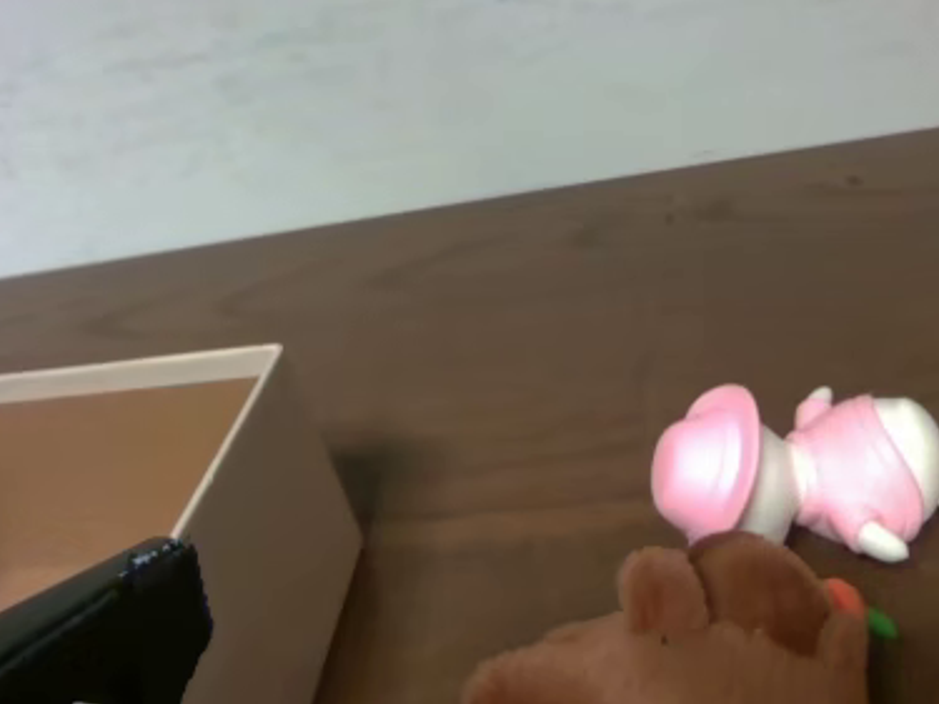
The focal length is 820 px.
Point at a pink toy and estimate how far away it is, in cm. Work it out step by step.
Location: (847, 479)
Endpoints: (822, 535), (837, 403)
Apparent span = √((837 - 822)² + (535 - 403)²) = 133 px
True span ≈ 5.0 cm
Distance from the camera = focal length · true span / apparent span = 820 · 5.0 / 133 = 30.8 cm
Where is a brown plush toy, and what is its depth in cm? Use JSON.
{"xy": [709, 680], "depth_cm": 18.3}
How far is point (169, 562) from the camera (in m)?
0.09
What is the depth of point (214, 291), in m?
0.57
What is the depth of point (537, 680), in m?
0.18
